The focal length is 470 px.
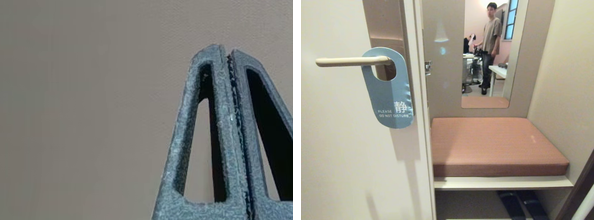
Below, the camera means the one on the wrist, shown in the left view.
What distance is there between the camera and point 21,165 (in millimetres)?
493

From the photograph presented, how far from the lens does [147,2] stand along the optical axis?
0.374m

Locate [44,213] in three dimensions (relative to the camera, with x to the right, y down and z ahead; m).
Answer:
(-0.112, 0.114, 0.538)

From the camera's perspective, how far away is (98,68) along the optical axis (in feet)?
1.362

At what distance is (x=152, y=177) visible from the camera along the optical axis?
49.2 cm

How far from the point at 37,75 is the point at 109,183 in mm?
144

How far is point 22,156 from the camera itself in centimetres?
48.6

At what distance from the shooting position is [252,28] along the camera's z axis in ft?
1.250

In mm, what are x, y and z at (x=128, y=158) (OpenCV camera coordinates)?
(-17, 48, 475)

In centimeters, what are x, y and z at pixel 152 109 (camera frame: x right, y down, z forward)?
(0.6, -0.1, 43.6)

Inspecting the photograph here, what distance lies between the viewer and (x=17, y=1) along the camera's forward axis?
15.04 inches

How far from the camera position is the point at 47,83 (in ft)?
1.406

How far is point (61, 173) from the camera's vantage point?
1.628 feet
